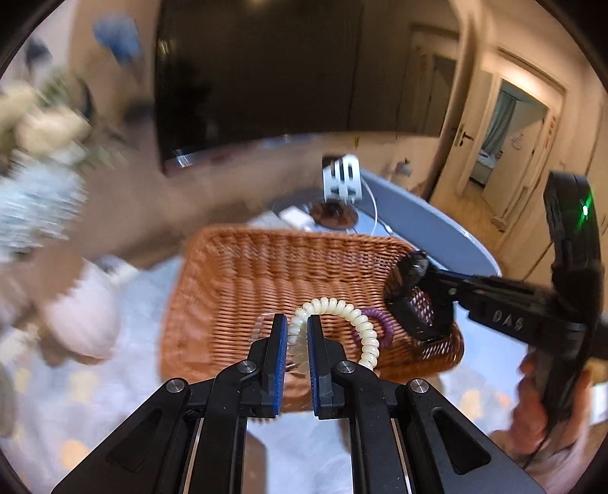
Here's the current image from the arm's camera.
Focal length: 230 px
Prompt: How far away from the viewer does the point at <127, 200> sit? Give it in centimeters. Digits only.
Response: 24.1

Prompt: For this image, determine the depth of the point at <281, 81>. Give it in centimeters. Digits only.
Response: 19.1

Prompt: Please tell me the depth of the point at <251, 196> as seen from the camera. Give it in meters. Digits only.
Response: 0.415

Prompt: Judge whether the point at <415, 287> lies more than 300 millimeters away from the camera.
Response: no

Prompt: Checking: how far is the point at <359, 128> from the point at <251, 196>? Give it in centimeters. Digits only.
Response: 22.7

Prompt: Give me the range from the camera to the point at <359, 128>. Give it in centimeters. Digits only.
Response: 33.4

